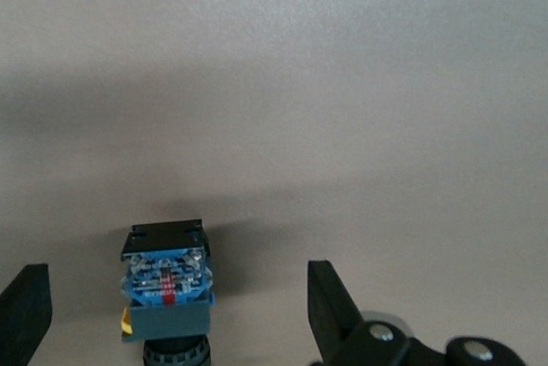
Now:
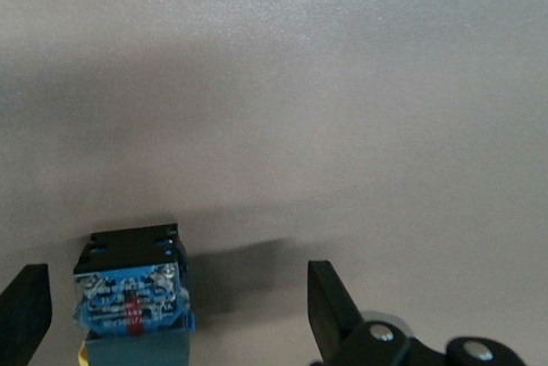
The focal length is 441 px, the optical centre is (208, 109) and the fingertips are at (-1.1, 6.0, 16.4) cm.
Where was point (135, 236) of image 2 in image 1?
[169, 227]
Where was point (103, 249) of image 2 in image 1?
[143, 236]
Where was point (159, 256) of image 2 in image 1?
[189, 242]
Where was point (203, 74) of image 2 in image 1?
[218, 88]
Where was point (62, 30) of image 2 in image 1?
[88, 53]
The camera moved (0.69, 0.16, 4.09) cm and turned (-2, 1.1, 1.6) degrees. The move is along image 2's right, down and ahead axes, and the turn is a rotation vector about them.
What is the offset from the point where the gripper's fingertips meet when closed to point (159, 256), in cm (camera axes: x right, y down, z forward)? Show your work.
Same point in image 1: (189, 242)
Lens distortion: small
With the camera's turn undone = (189, 242) rotated by (2, -1.1, -1.6) degrees = (184, 226)
Shift in y = 226 - 256 = -30 px
Pixels from centre = 226 - 109 = 117 px
Depth = (focal length × move down - pixels from centre × move ahead) / shift = (441 × 0.16 - 117 × 4.09) / (-30) = (70.56 - 478.53) / (-30) = -407.97 / (-30) = 13.6 cm
Right of the camera = (x - centre x) × depth / focal length = (159 - 208) × 13.6 / 441 = -1.5 cm
Down from the camera = (y - centre y) × depth / focal length = (256 - 109) × 13.6 / 441 = 4.5 cm
From the fingertips = (right, down, depth) - fingertips = (-1.5, 4.5, 13.6) - (-1.1, 6.0, 16.4) = (-0.4, -1.5, -2.8) cm
Between the fingers? maybe
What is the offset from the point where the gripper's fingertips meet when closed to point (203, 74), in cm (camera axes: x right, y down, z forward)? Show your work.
Same point in image 1: (218, 88)
Lens distortion: small
With the camera's turn undone = (218, 88) rotated by (2, -1.1, -1.6) degrees = (209, 72)
Shift in x = 209 - 203 = 6 px, too small to triangulate
Estimated depth ≈ 15.0 cm
Right of the camera = (x - centre x) × depth / focal length = (203 - 208) × 15.0 / 441 = -0.2 cm
Down from the camera = (y - centre y) × depth / focal length = (74 - 109) × 15.0 / 441 = -1.2 cm
From the fingertips = (right, down, depth) - fingertips = (-0.2, -1.2, 15.0) - (-1.1, 6.0, 16.4) = (0.9, -7.2, -1.4) cm
Between the fingers? no
